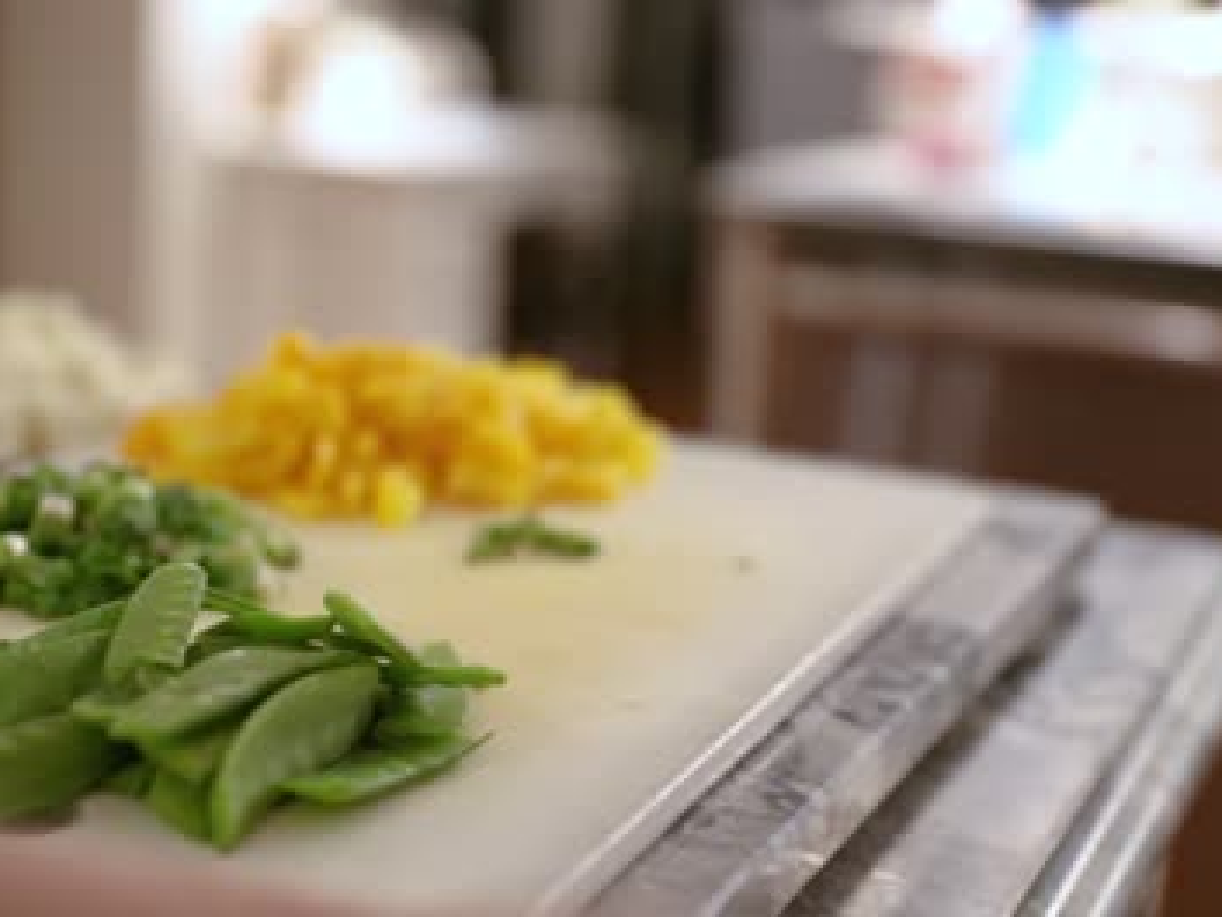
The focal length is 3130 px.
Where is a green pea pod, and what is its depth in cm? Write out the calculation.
Position in the image: (216, 689)
Endpoints: (112, 731), (352, 654)
Size in the image = √((352 - 112)² + (731 - 654)²) = 252 px
Physical size ≈ 6.8 cm
Distance from the camera = focal length × physical size / size in the image = 3130 × 6.8 / 252 = 84.5 cm
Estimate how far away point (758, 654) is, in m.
1.00
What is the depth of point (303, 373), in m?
1.16
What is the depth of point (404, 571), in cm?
107.5
